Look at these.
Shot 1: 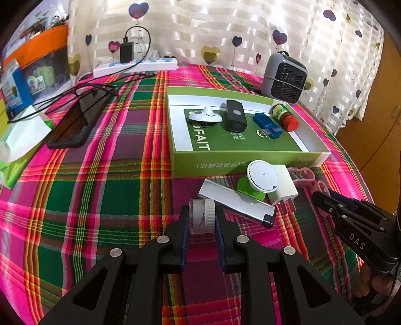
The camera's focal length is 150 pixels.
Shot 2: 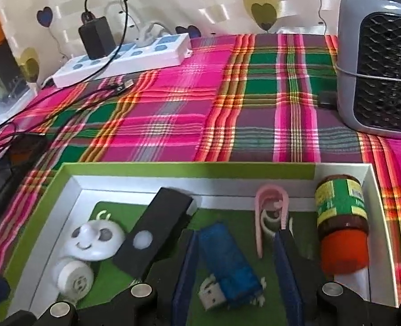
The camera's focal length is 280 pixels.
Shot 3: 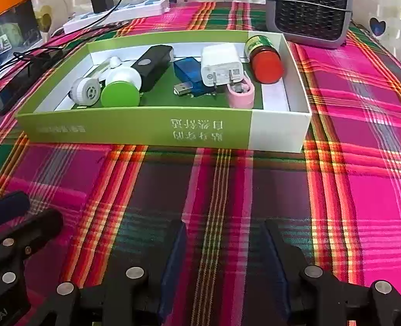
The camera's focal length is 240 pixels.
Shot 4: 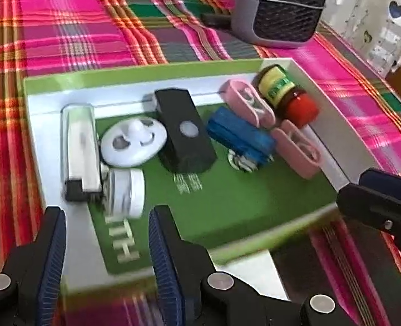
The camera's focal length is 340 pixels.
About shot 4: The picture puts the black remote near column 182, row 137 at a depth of 9 inches.
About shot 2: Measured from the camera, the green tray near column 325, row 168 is 6 inches away.
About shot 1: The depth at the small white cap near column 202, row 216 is 4 inches.
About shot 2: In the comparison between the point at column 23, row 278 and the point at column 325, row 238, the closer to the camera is the point at column 325, row 238.
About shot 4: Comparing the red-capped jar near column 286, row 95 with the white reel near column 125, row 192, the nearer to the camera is the white reel.
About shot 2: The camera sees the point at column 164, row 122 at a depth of 11 inches.
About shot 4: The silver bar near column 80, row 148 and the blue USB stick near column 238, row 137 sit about 4 inches from each other.
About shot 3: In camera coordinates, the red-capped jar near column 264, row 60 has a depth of 8 inches.
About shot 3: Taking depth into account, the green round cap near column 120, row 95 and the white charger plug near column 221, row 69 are 3 inches apart.
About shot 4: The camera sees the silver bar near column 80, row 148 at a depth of 8 inches.
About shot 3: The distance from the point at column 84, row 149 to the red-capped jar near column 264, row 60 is 7 inches.
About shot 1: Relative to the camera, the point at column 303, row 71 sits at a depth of 10 inches.
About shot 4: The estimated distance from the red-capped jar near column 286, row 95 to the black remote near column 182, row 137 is 4 inches.
